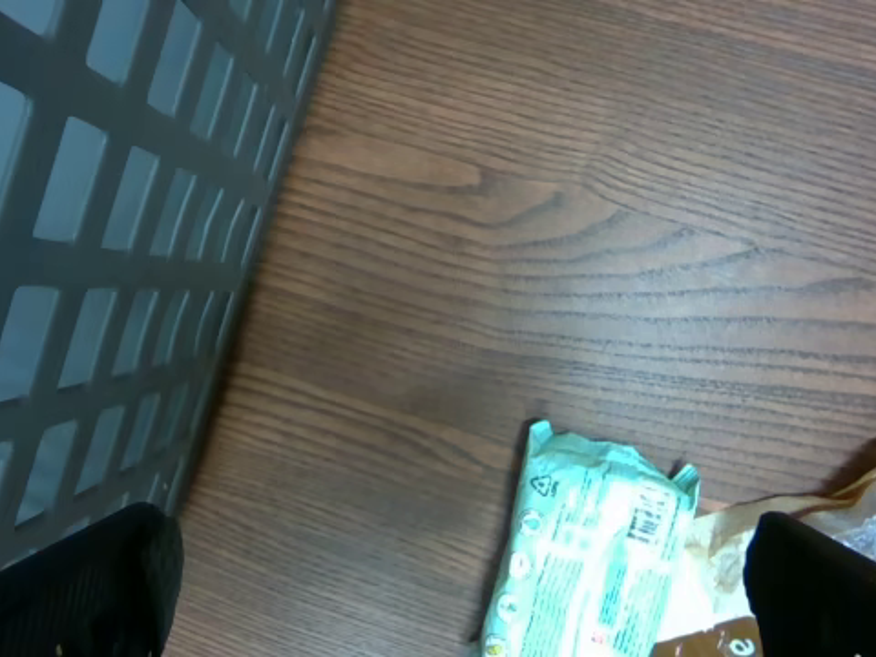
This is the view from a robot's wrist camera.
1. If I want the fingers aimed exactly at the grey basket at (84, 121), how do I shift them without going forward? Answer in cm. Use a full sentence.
The in-plane displacement between the gripper axis and the grey basket at (84, 121) amounts to 7.5 centimeters to the left and 5.7 centimeters up.
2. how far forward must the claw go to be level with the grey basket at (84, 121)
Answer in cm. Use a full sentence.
Counting only the direction the gripper points, the grey basket at (84, 121) is ahead of the jaw tips by 5.6 centimeters.
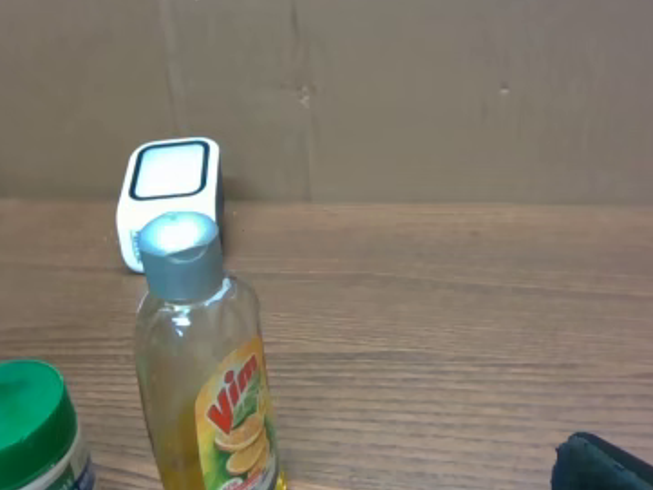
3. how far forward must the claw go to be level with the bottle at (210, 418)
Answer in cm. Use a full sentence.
Counting only the direction the gripper points, the bottle at (210, 418) is ahead of the jaw tips by 11.1 centimeters.
